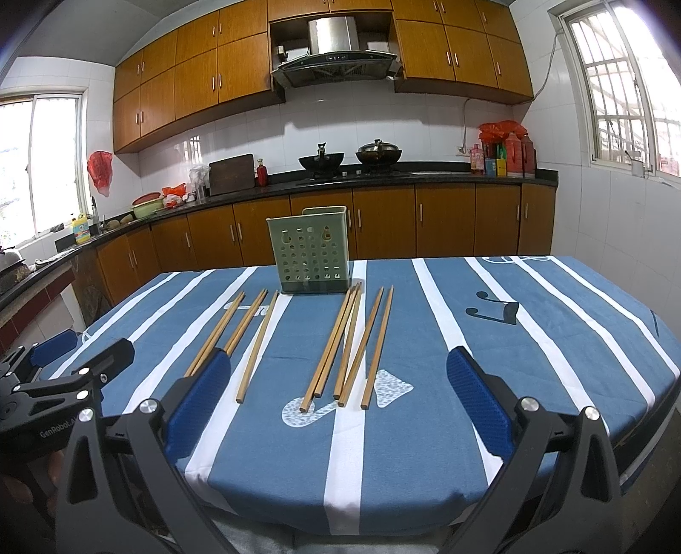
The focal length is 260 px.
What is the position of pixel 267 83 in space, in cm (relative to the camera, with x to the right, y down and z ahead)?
(-48.6, -131.7, 136.8)

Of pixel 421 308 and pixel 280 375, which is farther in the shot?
pixel 421 308

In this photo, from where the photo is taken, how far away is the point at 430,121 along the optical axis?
5.767 feet

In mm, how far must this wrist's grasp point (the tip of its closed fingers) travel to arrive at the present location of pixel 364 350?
195

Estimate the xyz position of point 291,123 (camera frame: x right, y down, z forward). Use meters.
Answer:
(-0.382, -1.236, 1.811)

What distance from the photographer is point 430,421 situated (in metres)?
0.206

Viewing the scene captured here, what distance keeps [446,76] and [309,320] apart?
6.238 feet

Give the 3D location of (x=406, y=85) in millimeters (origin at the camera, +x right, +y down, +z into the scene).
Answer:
(493, -1418, 1506)

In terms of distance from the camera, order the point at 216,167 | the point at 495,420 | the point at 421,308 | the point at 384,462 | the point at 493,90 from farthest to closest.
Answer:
the point at 216,167 → the point at 493,90 → the point at 421,308 → the point at 384,462 → the point at 495,420

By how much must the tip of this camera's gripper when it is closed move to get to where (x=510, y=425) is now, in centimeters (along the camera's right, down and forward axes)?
(5.4, 1.1, -6.9)

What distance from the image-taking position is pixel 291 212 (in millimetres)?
1543

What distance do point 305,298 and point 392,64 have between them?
1796mm

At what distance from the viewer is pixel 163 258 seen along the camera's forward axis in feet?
5.493

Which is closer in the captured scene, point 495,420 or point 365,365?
point 495,420

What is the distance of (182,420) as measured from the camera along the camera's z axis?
0.221 feet

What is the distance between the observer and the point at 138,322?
0.407 m

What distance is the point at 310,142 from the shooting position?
1.872 meters

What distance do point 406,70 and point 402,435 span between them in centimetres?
194.4

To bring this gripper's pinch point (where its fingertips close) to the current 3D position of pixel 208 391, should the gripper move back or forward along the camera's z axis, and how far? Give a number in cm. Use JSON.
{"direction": "back", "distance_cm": 3.8}

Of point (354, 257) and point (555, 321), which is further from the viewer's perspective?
point (354, 257)

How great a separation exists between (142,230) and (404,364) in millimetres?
1992

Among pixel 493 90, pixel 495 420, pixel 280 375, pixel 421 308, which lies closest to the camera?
pixel 495 420

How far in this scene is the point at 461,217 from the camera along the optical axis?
1513 millimetres

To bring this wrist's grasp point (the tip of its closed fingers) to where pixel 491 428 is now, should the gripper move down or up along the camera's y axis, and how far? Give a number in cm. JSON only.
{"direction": "down", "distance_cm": 1.7}

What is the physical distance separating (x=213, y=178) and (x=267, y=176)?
48.4 centimetres

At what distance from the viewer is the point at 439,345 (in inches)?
12.00

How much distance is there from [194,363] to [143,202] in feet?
7.425
